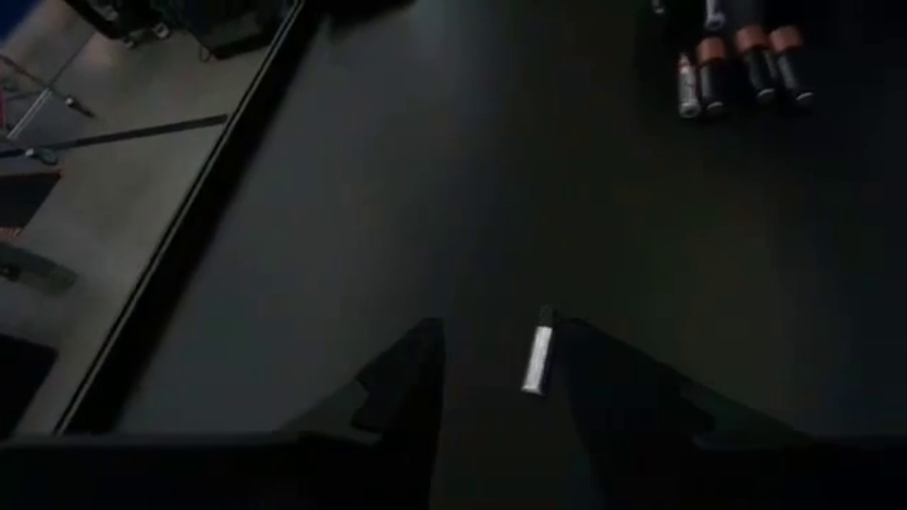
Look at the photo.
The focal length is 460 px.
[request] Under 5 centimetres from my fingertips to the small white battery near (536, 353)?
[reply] No
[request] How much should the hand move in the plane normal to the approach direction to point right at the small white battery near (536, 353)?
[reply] Right by 2.8 centimetres and down by 6.4 centimetres
